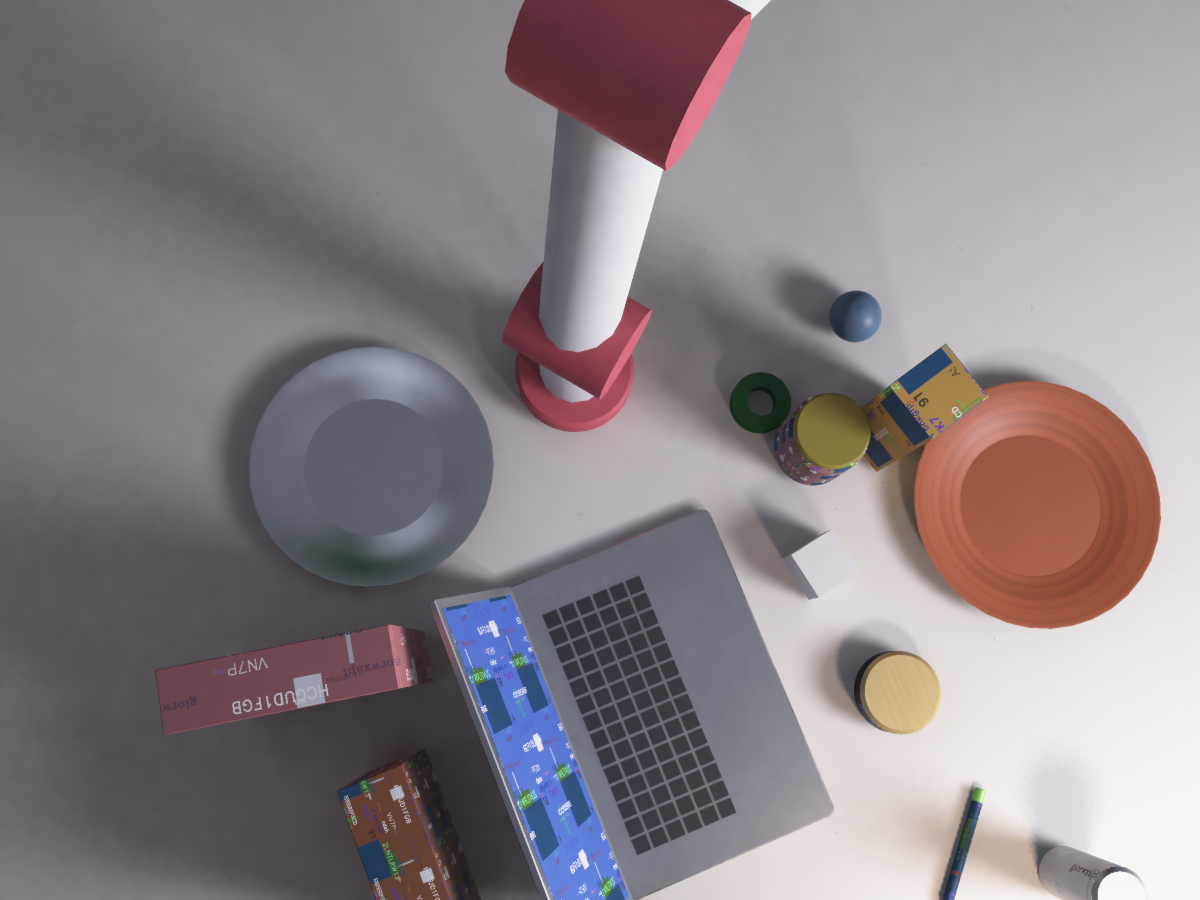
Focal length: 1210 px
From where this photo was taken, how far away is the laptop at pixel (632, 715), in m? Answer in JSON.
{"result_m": 1.26}
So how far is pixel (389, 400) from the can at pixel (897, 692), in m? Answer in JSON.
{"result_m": 0.62}
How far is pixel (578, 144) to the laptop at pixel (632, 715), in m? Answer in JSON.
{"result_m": 0.70}
